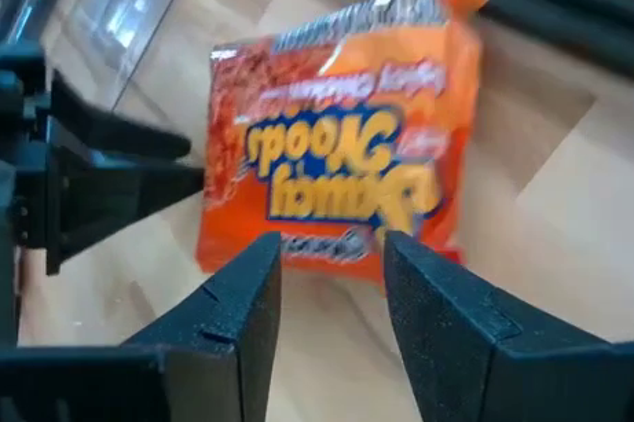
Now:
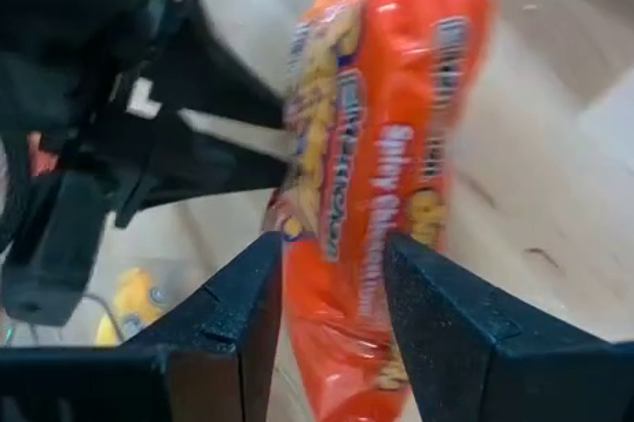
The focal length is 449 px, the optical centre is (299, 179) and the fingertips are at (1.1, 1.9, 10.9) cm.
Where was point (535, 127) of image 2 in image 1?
[481, 210]
